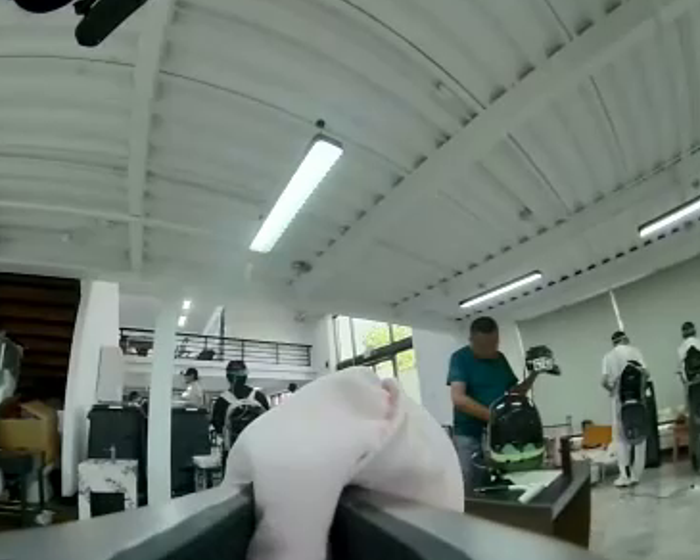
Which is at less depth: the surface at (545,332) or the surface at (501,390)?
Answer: the surface at (501,390)
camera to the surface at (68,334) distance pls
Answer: 2.57 meters
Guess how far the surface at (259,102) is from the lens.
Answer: 1.64 meters
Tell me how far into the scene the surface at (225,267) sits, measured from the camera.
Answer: 3.22 meters
